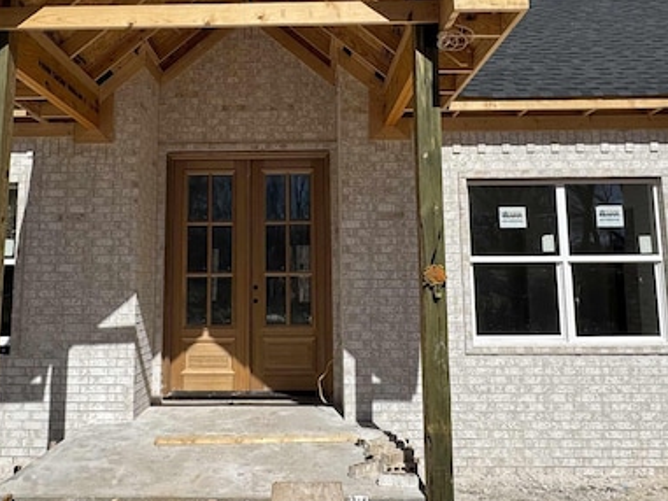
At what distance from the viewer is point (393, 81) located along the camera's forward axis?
17.9ft

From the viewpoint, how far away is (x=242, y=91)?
666 centimetres

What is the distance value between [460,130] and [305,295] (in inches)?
95.4

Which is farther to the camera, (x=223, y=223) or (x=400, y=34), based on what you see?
(x=223, y=223)

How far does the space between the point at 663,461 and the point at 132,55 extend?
249 inches

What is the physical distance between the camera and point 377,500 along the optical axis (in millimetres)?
4014

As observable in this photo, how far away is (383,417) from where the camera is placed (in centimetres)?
615

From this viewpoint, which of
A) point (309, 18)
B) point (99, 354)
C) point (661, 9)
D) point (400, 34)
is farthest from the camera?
point (661, 9)

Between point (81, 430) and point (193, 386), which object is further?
point (193, 386)

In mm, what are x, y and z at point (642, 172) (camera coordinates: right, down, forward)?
(3018, -787, 6313)

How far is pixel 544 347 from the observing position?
6.24 m

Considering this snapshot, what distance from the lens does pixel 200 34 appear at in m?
6.67

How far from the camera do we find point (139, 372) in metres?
6.15

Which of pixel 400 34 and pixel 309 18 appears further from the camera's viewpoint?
pixel 400 34

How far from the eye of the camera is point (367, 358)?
6.17 m

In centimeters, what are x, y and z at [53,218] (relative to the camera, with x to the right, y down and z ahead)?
(-279, -33, 602)

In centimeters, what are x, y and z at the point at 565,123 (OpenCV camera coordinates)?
(228, -128, 626)

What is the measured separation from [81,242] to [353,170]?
2.78 m

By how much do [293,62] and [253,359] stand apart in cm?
329

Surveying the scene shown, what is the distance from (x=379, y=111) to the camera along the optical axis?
6.21 metres

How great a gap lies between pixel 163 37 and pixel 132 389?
356 cm

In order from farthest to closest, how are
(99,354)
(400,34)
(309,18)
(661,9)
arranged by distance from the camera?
(661,9) > (99,354) > (400,34) > (309,18)

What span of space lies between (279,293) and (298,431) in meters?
1.87
